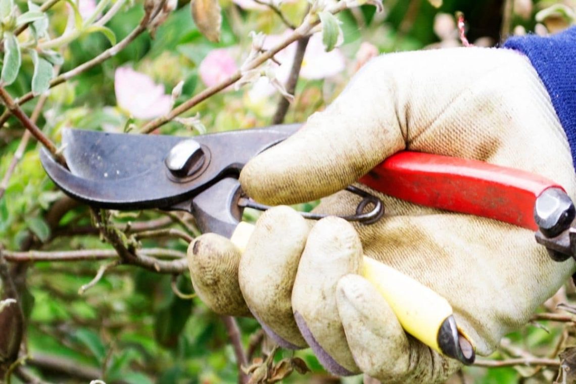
For this image, determine the depth of the bare branch fork @ <131, 252>. Answer: 61 cm
What's the camera's distance to the curved steel blade @ <146, 168>? Answer: 57 cm
The thin twig @ <86, 255> vs the yellow handle grip, which is nearer the lens? Answer: the yellow handle grip
Please compute the straight-line distance between the red handle @ <460, 185> and the thin twig @ <86, 255>. Answer: 19 cm
Let me know the depth of the red handle. Answer: 53 cm
How far is the pivot bolt @ <185, 158> from me, looking through this camera? Answer: 56 cm
What's the distance from my viewpoint to the surface at <473, 175>? Answer: 53 cm
